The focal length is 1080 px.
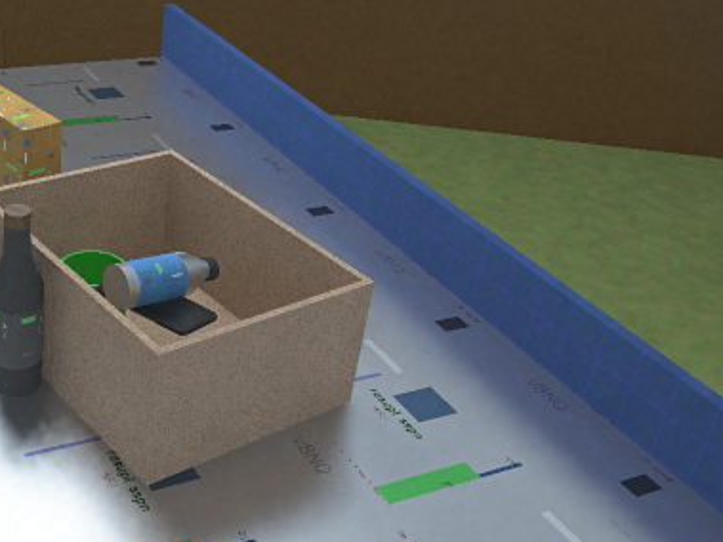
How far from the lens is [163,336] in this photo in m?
1.38

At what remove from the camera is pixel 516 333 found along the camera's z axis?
4.952 feet

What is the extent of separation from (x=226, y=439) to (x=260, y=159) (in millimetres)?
817

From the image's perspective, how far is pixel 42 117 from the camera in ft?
4.55

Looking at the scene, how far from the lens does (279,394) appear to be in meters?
1.22

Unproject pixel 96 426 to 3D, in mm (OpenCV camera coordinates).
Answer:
(-296, 175, 1188)

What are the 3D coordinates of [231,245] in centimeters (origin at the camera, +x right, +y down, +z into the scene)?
(-16.9, -3.4, 141.6)

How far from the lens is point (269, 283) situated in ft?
4.51

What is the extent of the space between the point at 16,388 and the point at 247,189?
2.223 ft

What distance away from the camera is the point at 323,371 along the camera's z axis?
126.2 cm

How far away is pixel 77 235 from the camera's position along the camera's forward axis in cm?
141.5

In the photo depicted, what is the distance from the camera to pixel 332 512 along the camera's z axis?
115.3 cm

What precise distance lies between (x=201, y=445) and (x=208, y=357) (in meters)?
0.12

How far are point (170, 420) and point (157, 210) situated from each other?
0.47 meters
